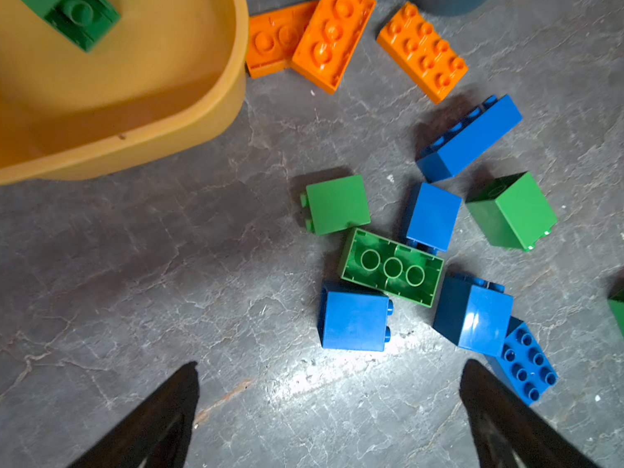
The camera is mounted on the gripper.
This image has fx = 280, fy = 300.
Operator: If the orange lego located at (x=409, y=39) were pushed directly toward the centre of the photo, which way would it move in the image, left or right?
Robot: Left.
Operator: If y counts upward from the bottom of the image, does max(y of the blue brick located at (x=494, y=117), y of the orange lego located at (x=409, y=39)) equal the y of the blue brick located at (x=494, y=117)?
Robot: No.
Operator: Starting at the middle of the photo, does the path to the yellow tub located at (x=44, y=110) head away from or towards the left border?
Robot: Towards.
